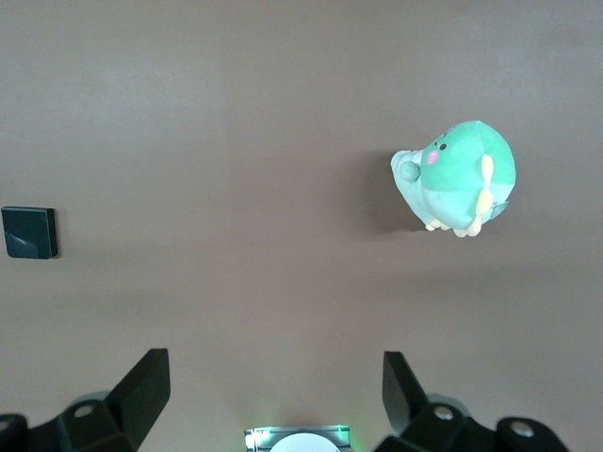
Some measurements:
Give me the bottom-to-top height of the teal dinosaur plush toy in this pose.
7.3 in.
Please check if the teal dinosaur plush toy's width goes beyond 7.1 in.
Nope.
